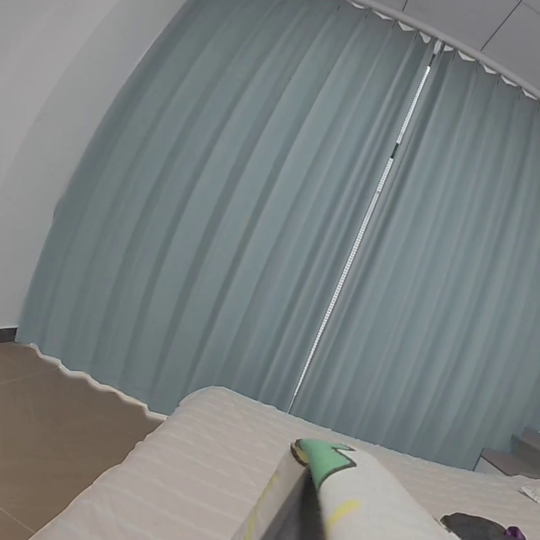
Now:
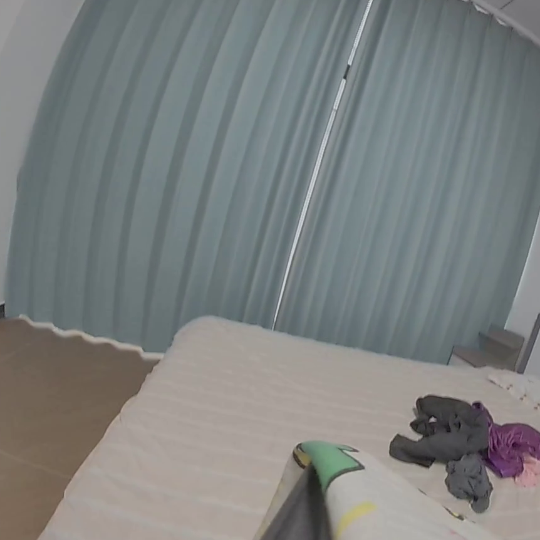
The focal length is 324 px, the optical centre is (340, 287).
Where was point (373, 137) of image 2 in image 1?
[416, 220]
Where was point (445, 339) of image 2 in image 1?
[475, 441]
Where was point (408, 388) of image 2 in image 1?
[433, 499]
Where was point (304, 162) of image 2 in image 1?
[343, 239]
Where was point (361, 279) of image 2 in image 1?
[390, 368]
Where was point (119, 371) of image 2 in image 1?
[117, 425]
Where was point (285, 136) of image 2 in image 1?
[326, 210]
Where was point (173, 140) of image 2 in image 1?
[213, 200]
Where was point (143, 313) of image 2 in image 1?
[154, 371]
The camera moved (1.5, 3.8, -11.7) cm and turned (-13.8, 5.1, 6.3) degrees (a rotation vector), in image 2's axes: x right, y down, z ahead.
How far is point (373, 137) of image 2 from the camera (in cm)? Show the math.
Match in image 1: (416, 220)
Lens distortion: too large to triangulate
Depth: about 177.9 cm
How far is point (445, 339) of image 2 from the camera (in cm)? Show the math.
Match in image 1: (475, 441)
Lens distortion: too large to triangulate
Depth: about 215.5 cm
